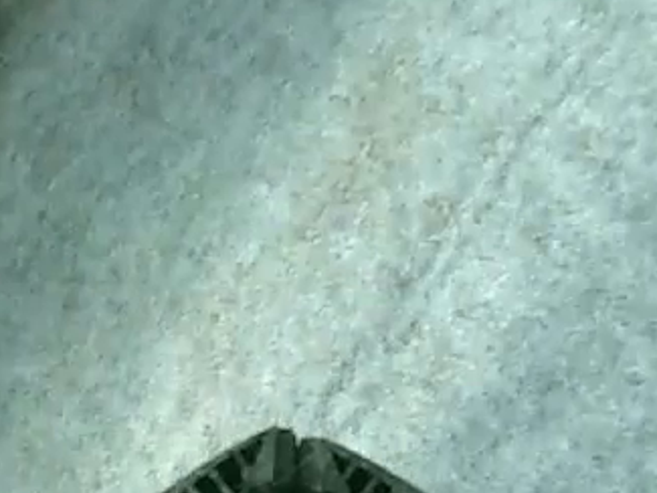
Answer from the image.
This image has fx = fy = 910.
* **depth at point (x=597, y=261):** 18.3 centimeters
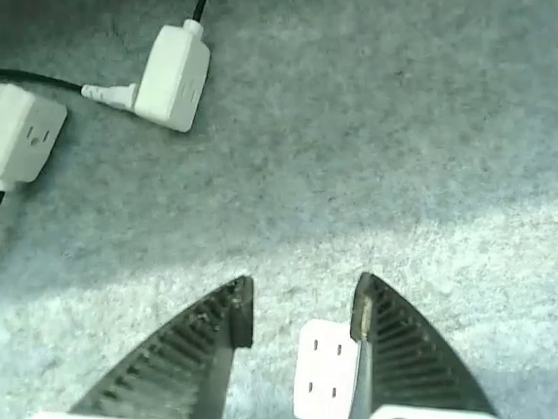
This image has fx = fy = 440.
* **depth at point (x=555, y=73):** 23.0 centimeters
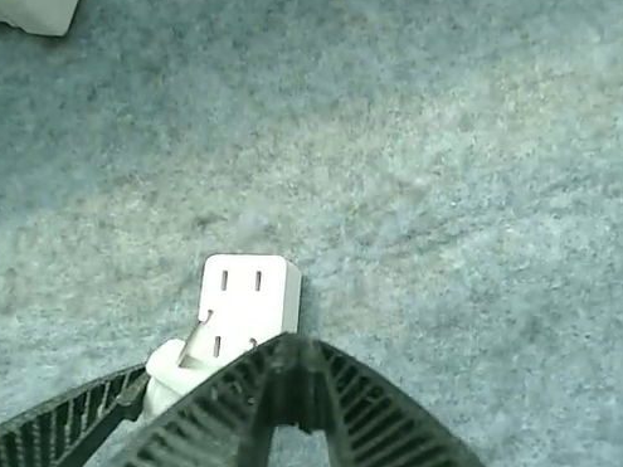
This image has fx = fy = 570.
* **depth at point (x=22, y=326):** 22.0 centimeters
